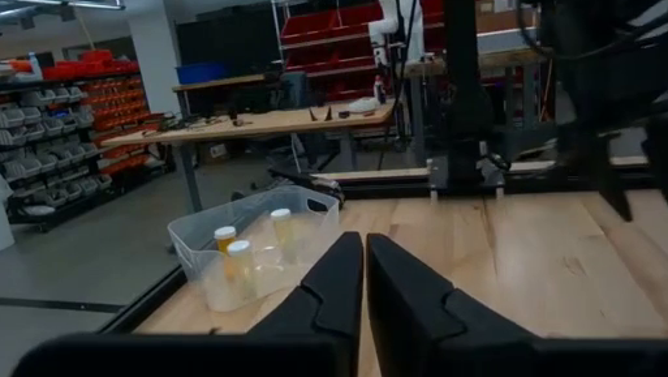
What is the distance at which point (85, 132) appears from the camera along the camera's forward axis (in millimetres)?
3177

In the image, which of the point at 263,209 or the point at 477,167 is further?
the point at 477,167

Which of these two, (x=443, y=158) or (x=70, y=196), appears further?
(x=70, y=196)

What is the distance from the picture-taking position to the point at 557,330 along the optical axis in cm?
38.5

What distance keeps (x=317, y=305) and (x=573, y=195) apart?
28.68 inches

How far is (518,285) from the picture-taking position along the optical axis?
18.20 inches

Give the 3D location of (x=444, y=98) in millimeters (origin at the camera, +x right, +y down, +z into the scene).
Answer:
(184, -150, 702)

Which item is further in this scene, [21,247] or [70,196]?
[70,196]

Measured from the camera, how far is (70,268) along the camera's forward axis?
2.352 m

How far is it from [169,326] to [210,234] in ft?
0.488

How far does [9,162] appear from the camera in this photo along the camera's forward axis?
2.741m

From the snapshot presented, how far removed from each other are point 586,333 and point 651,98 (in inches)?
8.18

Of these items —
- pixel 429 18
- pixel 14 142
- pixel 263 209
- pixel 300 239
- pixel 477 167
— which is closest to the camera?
pixel 300 239

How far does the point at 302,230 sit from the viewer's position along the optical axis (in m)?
0.624

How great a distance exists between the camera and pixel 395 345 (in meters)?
0.079

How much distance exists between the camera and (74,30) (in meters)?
4.534

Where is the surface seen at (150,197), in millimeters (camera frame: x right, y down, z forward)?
(-1522, 76, 3475)

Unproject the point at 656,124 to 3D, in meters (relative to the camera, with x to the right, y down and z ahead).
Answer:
(0.275, -0.054, 0.357)

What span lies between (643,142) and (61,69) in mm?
3587

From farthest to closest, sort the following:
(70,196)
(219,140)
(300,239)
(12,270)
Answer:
(70,196)
(12,270)
(219,140)
(300,239)

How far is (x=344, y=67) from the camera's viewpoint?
3477 mm

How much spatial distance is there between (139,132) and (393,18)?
1550 millimetres

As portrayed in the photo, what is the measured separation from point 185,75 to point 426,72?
226.9 centimetres
